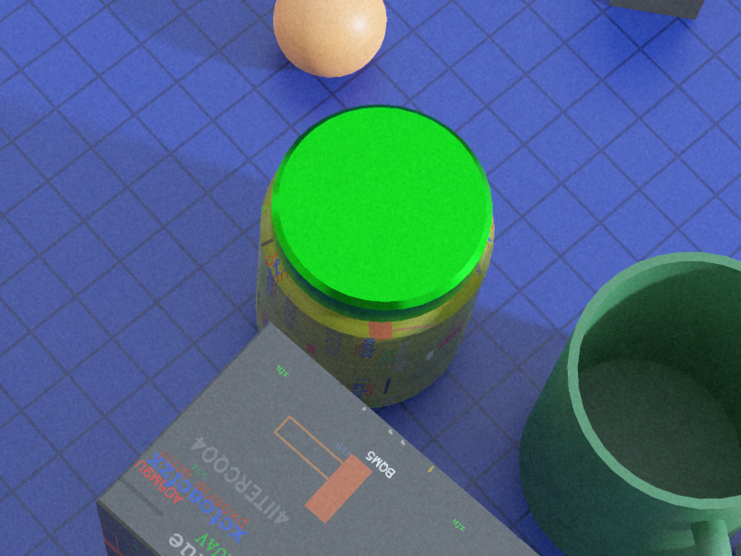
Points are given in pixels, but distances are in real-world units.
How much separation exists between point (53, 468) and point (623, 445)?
0.627ft

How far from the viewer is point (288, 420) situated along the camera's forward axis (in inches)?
20.60

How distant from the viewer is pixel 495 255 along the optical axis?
28.49 inches

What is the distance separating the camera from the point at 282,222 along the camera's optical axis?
24.16 inches

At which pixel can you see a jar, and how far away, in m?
(375, 248), 0.613 m

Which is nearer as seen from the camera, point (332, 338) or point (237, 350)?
point (332, 338)

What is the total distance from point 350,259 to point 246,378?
0.09 m

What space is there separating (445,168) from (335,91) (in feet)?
0.42

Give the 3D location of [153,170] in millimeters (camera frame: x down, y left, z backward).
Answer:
(-38, 76, -725)

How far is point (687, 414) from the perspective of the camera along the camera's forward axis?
0.70 meters

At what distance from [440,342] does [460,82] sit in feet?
0.43

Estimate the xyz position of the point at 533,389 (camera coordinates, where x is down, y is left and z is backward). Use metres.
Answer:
(0.038, -0.056, -0.708)

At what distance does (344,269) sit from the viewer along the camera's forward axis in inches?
24.02

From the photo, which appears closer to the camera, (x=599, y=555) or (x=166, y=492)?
(x=166, y=492)

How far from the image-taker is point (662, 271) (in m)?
0.62

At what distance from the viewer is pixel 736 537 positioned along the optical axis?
695mm

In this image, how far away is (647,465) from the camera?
69.8 cm
